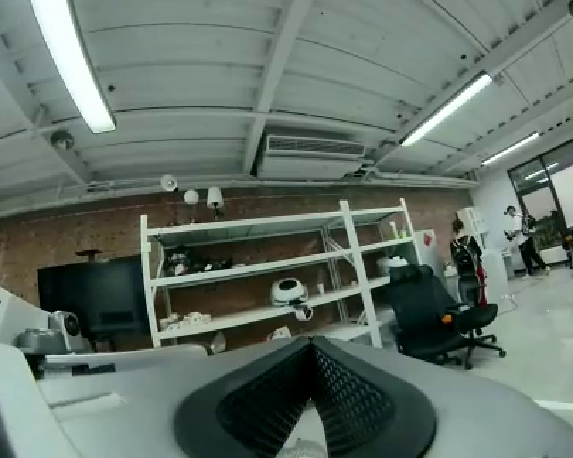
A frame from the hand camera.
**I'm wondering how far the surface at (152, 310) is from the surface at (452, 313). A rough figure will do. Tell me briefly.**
I get 255 centimeters.

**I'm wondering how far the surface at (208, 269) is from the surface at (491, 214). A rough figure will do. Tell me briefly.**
I get 598 centimeters.

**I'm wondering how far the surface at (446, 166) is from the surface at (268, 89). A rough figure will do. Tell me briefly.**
I get 393 centimeters.

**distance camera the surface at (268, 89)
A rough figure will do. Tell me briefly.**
Looks like 152 centimeters.

